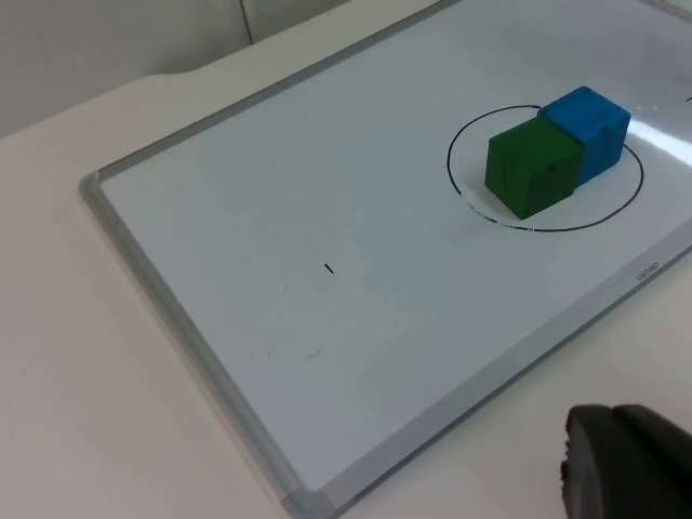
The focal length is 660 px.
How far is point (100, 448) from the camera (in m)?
0.432
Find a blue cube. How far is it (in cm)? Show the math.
Pixel: (591, 119)
Edge pixels: (571, 92), (612, 165)
Size in pixels = √((612 - 571)² + (165 - 92)²) = 84 px
Physical size ≈ 6.8 cm
Distance = focal length · physical size / size in pixels = 660 · 6.8 / 84 = 53.4 cm
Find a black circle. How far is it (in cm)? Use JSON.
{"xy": [517, 227], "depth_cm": 51.2}
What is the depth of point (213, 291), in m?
0.505
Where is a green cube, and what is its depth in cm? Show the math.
Pixel: (534, 159)
Edge pixels: (489, 187), (577, 143)
Size in pixels = √((577 - 489)² + (187 - 143)²) = 98 px
Physical size ≈ 7.3 cm
Distance = focal length · physical size / size in pixels = 660 · 7.3 / 98 = 49.2 cm
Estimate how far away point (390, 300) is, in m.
0.480
